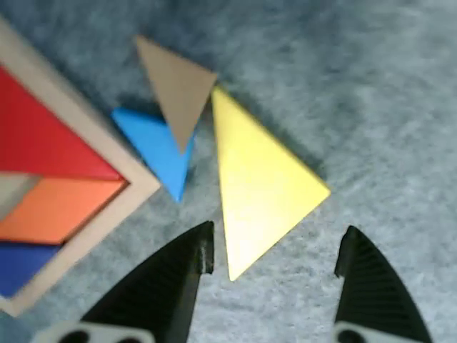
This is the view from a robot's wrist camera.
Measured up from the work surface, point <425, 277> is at 0.0 centimeters.
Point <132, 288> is 7.1 centimeters above the work surface.
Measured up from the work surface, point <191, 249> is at 5.1 centimeters.
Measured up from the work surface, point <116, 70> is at 0.0 centimeters.
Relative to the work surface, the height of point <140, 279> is 6.7 centimeters.
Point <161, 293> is 7.1 centimeters above the work surface.
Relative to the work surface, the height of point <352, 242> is 4.8 centimeters.
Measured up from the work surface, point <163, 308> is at 7.6 centimeters.
